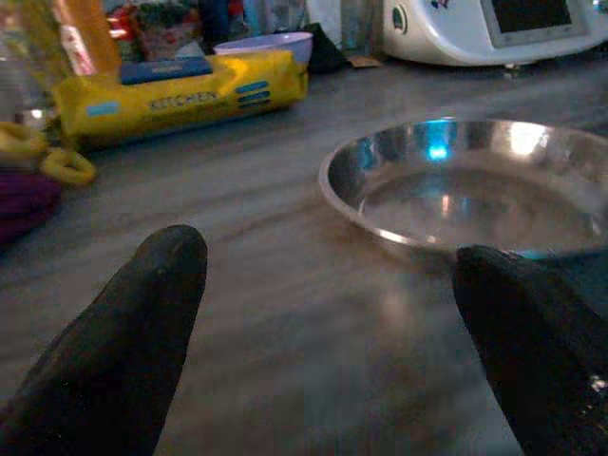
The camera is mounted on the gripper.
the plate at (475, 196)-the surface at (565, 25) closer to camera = the plate at (475, 196)
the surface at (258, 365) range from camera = 13.9 centimetres
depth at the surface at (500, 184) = 22.1 centimetres
